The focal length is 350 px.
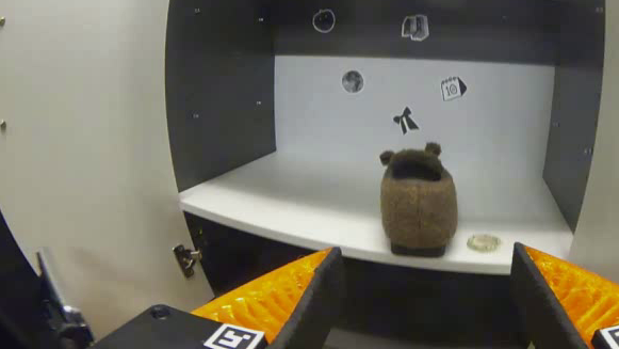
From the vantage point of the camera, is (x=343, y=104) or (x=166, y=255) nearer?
(x=166, y=255)

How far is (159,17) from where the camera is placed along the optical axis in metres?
0.375

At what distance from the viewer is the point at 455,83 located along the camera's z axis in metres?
0.544

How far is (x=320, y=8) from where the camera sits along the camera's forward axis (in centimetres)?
59.5

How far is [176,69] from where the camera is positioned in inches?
17.05

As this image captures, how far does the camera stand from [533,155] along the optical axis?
1.736ft

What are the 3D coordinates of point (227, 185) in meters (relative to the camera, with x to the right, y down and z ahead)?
(-0.130, 0.023, 0.529)

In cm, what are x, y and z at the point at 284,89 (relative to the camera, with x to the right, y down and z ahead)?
(-5.6, -19.3, 68.6)

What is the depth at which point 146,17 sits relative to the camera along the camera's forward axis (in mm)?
355

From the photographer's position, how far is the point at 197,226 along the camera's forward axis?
19.55 inches

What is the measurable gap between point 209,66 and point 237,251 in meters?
0.343

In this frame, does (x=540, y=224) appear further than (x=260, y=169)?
No

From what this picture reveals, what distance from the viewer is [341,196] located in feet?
1.600

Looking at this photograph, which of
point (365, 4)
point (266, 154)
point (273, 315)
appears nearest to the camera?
point (273, 315)

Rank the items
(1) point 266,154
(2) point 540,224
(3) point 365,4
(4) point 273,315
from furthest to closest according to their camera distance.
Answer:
(1) point 266,154, (3) point 365,4, (2) point 540,224, (4) point 273,315

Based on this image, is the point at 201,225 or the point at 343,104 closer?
the point at 201,225

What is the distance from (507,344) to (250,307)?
41.6cm

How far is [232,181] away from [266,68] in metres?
0.269

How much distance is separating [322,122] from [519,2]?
0.461 metres

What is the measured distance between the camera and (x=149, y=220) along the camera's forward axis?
41.5 cm

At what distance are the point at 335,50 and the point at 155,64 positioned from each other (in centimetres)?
35.8

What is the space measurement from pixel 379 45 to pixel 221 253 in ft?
1.642

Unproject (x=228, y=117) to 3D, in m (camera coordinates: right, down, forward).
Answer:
(-0.142, -0.101, 0.569)
